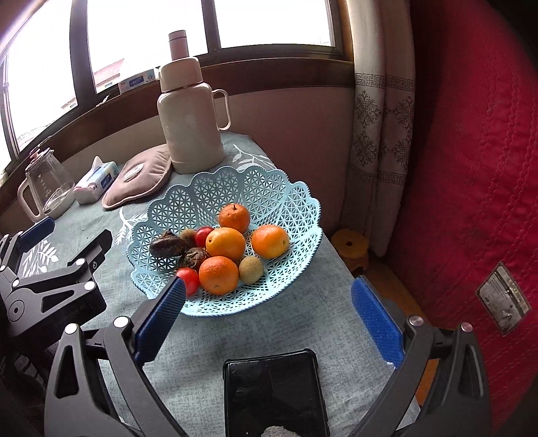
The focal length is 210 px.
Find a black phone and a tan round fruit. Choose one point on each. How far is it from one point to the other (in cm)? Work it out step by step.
Black phone: pixel (274, 397), depth ≈ 11.3 cm
Tan round fruit: pixel (251, 270), depth ≈ 19.8 cm
Gap across the image ≈ 8.7 cm
Depth gap = 19.8 - 11.3 = 8.5 cm
Straight-line distance = sqrt(gap across the image^2 + depth gap^2) = sqrt(8.7^2 + 8.5^2) = 12.2 cm
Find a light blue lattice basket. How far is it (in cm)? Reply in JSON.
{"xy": [282, 201], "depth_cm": 26.4}
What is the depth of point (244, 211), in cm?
25.1
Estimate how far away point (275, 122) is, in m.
0.68
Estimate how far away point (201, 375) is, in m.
0.14
